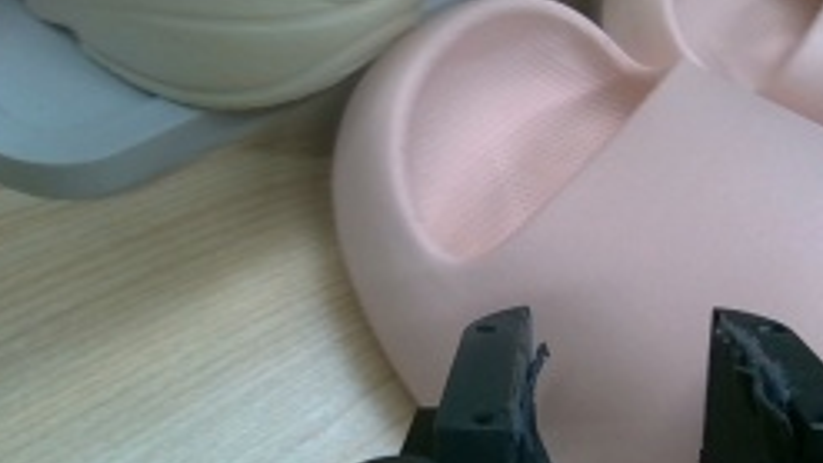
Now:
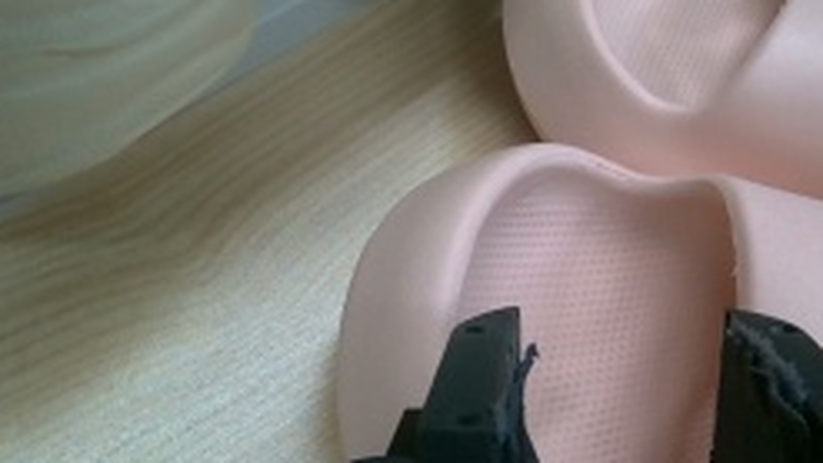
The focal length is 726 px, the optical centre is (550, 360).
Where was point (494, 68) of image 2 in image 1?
hidden
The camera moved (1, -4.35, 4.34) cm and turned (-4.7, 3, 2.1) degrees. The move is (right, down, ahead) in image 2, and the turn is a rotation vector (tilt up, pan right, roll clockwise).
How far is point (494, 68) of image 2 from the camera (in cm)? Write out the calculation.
Same point in image 1: hidden, so can't triangulate
Depth by eye ≈ 18.9 cm
